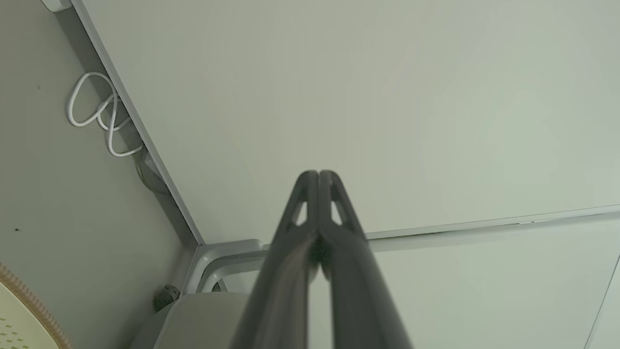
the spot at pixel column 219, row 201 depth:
88.8 centimetres
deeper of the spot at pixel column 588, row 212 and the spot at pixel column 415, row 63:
the spot at pixel column 588, row 212
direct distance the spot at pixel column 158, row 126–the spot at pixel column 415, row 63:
57.3 centimetres
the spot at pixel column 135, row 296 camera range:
79.6 centimetres
